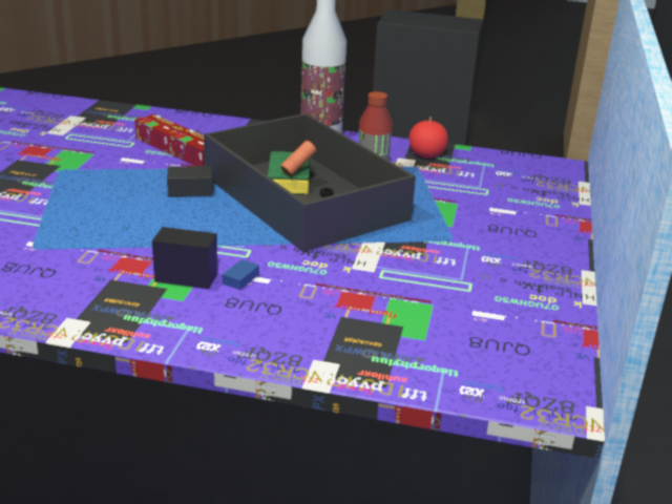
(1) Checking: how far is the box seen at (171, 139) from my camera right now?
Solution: 1.55 metres
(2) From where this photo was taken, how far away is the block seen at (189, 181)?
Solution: 1.41 metres
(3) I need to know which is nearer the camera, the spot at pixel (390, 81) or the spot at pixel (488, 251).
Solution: the spot at pixel (488, 251)
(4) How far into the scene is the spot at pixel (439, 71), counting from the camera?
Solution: 2.80 metres
